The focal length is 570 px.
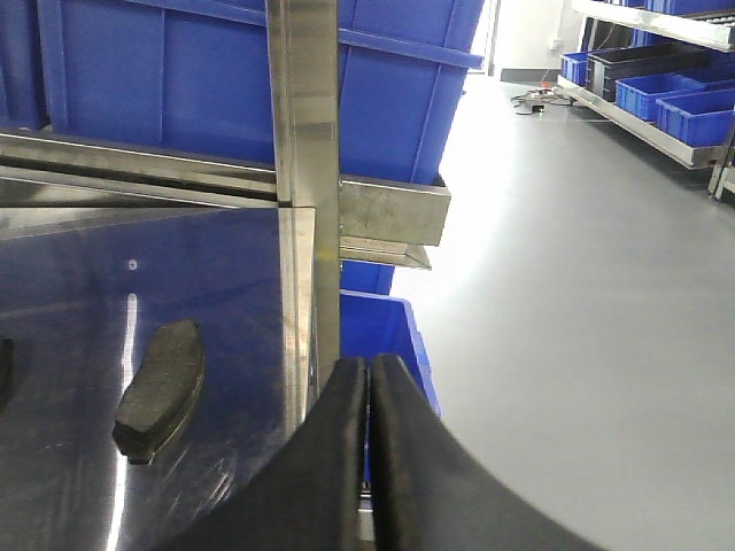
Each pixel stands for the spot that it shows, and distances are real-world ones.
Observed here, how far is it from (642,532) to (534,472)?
0.834 feet

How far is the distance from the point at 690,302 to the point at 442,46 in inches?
75.03

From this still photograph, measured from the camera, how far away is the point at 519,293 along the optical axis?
84.30 inches

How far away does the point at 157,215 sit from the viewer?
0.56m

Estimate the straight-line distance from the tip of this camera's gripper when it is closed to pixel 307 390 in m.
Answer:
0.23

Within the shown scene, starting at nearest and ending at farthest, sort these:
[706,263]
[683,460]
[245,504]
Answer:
[245,504], [683,460], [706,263]

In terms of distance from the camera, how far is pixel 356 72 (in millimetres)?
632

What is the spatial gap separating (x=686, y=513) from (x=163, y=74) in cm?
141.6

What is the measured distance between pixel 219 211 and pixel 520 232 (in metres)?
2.21

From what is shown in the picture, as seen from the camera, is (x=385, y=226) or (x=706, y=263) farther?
(x=706, y=263)

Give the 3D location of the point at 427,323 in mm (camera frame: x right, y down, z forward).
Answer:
(208, 225, 1956)

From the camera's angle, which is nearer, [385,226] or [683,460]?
[385,226]

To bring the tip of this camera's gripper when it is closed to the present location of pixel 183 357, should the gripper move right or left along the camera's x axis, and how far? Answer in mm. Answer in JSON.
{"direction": "left", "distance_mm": 111}

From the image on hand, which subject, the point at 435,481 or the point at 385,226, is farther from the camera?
the point at 385,226

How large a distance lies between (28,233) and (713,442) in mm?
1648

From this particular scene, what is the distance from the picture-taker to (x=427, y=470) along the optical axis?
0.249 ft

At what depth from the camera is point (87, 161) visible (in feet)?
1.98

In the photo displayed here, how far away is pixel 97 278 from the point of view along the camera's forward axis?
450mm

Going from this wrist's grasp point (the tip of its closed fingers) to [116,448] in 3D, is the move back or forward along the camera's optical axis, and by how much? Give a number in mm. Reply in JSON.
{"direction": "forward", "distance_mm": 177}

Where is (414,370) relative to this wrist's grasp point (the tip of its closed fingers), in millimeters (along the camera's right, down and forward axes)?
(97, 206, 1070)

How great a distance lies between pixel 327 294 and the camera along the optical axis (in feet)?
2.08

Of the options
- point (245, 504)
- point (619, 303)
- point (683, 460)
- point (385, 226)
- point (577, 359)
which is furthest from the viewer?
point (619, 303)

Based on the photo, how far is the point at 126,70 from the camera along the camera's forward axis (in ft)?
2.00

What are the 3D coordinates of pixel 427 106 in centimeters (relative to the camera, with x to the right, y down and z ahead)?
(7.0, -17.7, 65.9)

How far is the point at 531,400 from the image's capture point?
1629 mm

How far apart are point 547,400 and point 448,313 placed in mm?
487

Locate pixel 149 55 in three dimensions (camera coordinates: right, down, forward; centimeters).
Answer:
(-22.9, -21.4, 60.2)
